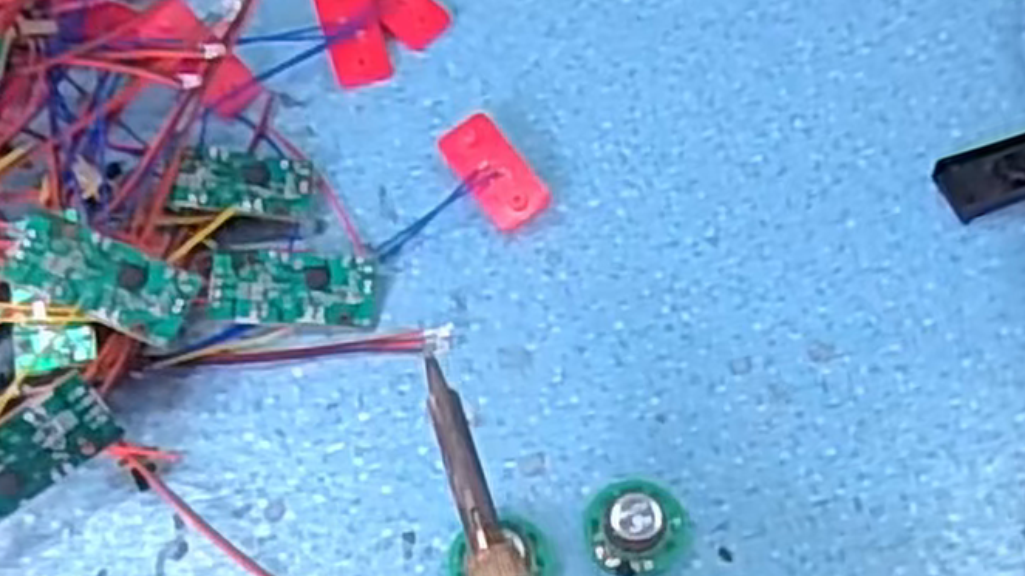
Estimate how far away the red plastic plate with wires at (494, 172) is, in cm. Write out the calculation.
Edge pixels: (457, 124), (530, 222)
Real size: about 3.6 cm
Apparent size = sqrt((530 - 457)^2 + (222 - 124)^2) = 122 px
Focal length: about 1200 px
Depth = focal length * real size / apparent size = 1200 * 3.6 / 122 = 35.4 cm
